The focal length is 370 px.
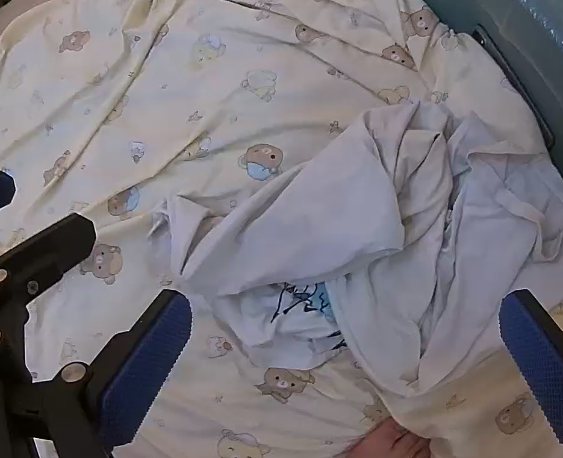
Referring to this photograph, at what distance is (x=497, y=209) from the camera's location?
320 millimetres

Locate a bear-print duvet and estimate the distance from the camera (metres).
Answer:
[149,95], 0.518 metres

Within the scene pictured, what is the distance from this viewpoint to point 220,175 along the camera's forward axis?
0.462 m

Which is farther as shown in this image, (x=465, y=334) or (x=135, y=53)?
(x=135, y=53)

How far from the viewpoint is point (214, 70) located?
0.501 m

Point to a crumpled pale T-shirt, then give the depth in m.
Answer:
(401,216), 0.367 m

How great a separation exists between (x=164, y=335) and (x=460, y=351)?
0.333 m

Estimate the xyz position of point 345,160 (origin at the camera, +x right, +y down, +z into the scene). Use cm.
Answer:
(6.6, -7.1, 37.7)

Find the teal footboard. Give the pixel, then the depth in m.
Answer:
[552,23], 0.216 m

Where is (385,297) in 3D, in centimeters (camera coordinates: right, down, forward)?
(10.5, 7.3, 37.2)

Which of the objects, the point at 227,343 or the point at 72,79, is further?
the point at 72,79

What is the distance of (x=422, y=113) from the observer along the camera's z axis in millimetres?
382

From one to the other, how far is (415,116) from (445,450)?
378 millimetres

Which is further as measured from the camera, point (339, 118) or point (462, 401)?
point (339, 118)

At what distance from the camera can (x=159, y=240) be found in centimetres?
45.7

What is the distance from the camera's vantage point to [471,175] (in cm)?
33.3

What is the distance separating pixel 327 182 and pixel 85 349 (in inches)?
14.97

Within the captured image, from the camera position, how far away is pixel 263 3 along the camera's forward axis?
1.635 ft

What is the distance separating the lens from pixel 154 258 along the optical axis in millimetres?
455

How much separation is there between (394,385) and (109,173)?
456mm
